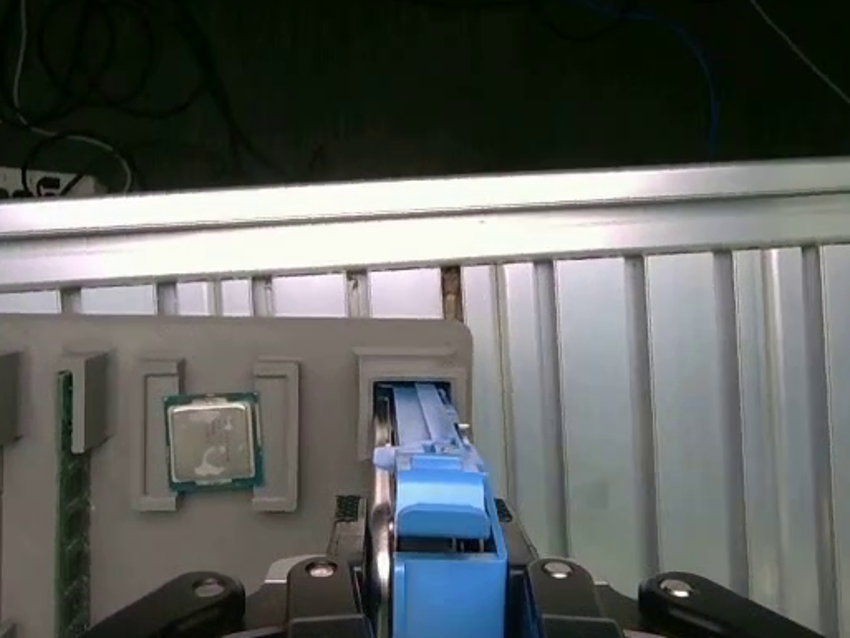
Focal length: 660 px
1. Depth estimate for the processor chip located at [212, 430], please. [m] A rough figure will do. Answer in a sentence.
The z-distance from the camera to the processor chip located at [212, 430] is 0.26 meters.
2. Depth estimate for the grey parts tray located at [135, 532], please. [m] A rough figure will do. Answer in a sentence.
The z-distance from the camera to the grey parts tray located at [135, 532] is 0.27 meters.
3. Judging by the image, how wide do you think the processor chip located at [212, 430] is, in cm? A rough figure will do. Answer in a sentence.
The real-world width of the processor chip located at [212, 430] is close to 4 centimeters.
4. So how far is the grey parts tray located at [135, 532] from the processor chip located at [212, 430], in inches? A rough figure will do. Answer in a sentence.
The processor chip located at [212, 430] lies at a distance from the grey parts tray located at [135, 532] of about 2 inches.
